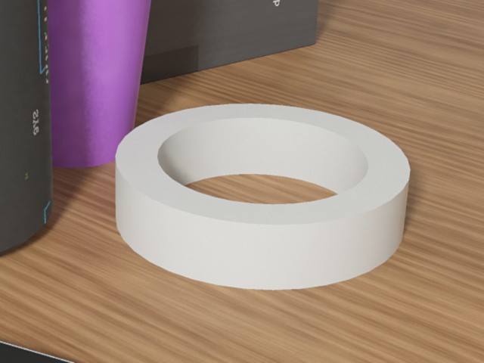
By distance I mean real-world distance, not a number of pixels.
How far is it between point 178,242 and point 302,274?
0.139 ft

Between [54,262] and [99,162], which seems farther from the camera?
[99,162]

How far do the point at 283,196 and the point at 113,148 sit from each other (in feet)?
0.237

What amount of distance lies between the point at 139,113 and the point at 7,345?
0.203 metres

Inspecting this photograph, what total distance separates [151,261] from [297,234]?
0.176 ft

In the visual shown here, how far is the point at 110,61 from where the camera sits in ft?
1.493

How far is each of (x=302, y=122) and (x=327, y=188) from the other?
2.8 centimetres

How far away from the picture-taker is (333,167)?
0.461 metres

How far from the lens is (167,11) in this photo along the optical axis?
1.818 ft

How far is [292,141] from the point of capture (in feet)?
1.534

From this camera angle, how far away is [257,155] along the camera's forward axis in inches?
18.60

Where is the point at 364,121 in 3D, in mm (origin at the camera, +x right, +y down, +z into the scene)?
(55, -27, 531)

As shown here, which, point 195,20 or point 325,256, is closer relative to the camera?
point 325,256

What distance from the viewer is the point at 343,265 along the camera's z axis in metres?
0.399

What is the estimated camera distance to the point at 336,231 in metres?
0.391

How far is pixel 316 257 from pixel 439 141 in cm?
14.3

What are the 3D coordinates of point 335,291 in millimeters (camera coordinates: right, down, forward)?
(31, 36, 395)

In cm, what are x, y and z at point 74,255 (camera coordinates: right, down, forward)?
(-5.7, 2.5, 40.9)

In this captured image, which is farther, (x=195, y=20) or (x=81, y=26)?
(x=195, y=20)

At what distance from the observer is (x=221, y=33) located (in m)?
0.580

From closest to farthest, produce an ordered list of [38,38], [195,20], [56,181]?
[38,38]
[56,181]
[195,20]

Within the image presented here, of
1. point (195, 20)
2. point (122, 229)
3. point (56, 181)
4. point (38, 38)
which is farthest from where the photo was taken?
point (195, 20)

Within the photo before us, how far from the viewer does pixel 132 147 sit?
43.4cm
